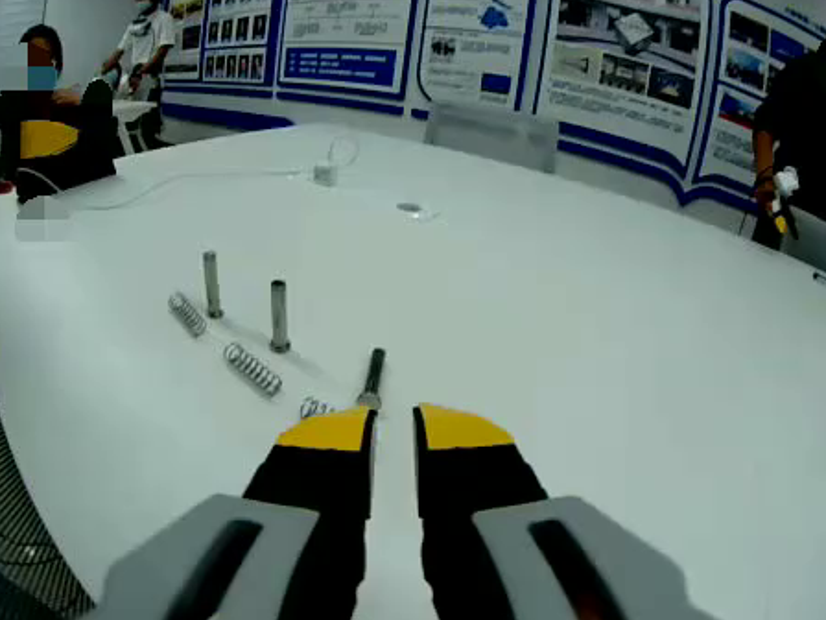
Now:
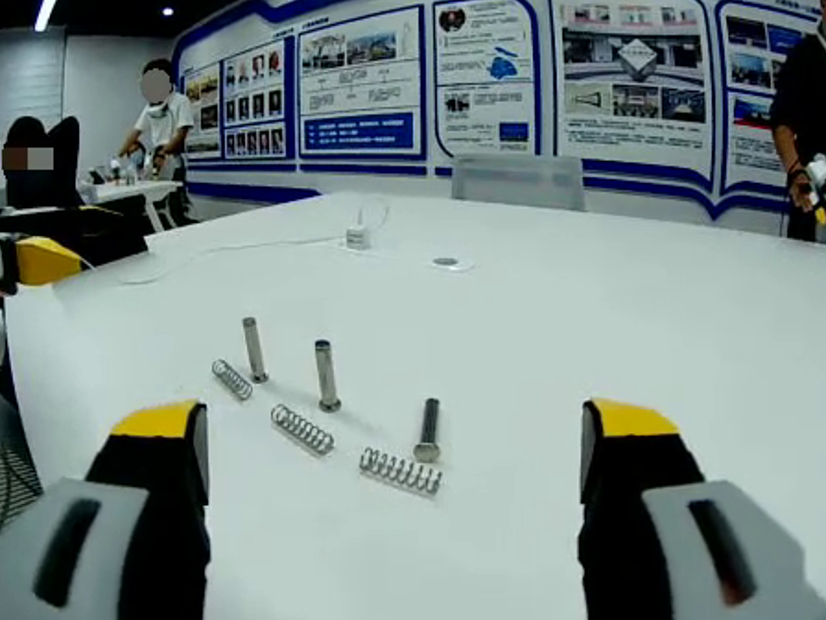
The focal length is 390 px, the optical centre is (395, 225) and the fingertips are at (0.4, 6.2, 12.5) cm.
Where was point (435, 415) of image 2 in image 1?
[380, 366]
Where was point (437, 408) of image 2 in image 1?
[383, 359]
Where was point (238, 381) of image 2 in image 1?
[194, 315]
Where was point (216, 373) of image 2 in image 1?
[173, 306]
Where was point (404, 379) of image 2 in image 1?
[356, 322]
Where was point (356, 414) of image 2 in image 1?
[305, 357]
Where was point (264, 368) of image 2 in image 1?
[220, 304]
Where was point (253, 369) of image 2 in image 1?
[209, 305]
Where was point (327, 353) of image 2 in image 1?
[282, 294]
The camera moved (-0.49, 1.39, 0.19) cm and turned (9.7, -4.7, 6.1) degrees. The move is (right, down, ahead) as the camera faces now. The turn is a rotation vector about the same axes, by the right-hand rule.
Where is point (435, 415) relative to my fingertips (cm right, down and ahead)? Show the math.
In image 1: (380, 366)
Lens distortion: too large to triangulate
Estimated depth ~ 24.8 cm
Right of the camera ~ 2.8 cm
Down from the camera ~ 13.3 cm
Offset = (right, down, depth) - fingertips = (2.8, 13.3, 24.8) - (0.4, 6.2, 12.5) = (2.4, 7.1, 12.3) cm
Would the fingertips close on that exact spot? no
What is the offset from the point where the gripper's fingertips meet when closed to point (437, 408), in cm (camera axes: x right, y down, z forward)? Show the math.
In image 1: (383, 359)
Lens distortion: too large to triangulate
Estimated depth ~ 25.9 cm
Right of the camera ~ 3.1 cm
Down from the camera ~ 13.3 cm
Offset = (right, down, depth) - fingertips = (3.1, 13.3, 25.9) - (0.4, 6.2, 12.5) = (2.7, 7.1, 13.4) cm
Would the fingertips close on that exact spot? no
